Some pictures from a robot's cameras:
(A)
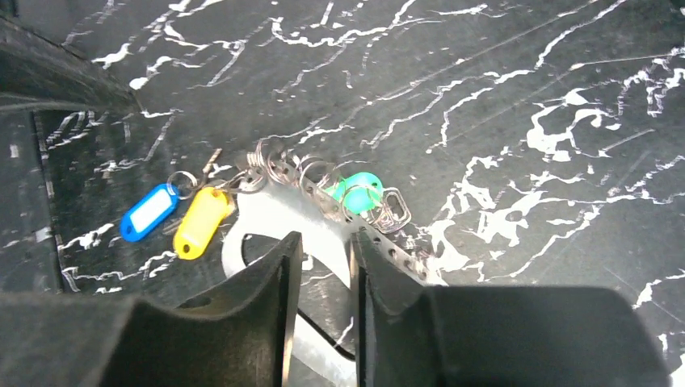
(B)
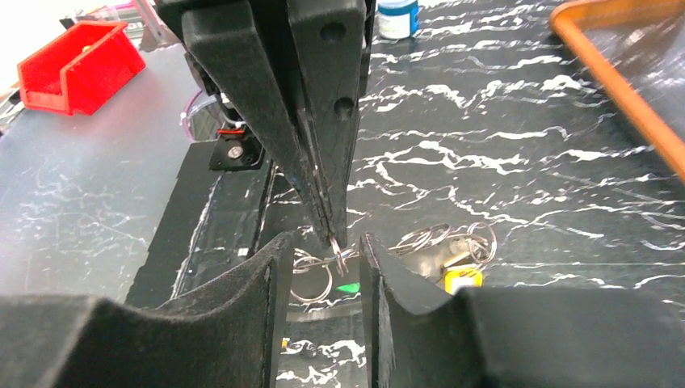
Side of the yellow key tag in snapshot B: right.
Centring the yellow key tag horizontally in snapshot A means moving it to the right.
